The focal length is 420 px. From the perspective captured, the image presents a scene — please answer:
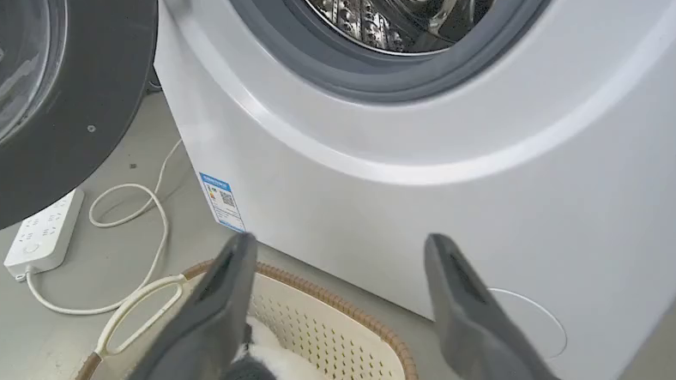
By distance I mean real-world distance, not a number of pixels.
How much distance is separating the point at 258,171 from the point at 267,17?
0.19 meters

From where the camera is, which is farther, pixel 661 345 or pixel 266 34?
pixel 661 345

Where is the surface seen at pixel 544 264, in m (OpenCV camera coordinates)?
(0.187, 0.068, 0.381)

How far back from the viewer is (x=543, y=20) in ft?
0.96

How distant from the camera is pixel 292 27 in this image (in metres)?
0.45

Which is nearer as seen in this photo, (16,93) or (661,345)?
(16,93)

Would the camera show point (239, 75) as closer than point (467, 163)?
No

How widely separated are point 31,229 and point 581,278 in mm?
914

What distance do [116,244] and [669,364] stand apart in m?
0.87

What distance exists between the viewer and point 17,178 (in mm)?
427

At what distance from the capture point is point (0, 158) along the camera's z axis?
1.338ft

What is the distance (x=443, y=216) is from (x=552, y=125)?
0.444ft

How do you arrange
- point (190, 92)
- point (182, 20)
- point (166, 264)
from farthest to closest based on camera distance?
point (166, 264) > point (190, 92) > point (182, 20)

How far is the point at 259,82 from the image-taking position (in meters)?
0.49

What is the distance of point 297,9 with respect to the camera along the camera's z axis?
1.537 feet

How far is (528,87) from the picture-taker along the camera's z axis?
32.1cm

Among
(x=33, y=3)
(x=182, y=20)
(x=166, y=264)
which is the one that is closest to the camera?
(x=33, y=3)

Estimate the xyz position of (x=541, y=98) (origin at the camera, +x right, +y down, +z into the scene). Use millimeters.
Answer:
(151, -68, 319)

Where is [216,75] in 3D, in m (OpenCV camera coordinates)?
(-0.142, -0.134, 0.499)

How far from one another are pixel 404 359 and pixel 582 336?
0.610 feet

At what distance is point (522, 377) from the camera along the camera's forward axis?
0.228ft

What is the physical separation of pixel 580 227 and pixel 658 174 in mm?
72

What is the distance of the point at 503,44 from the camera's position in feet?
1.04
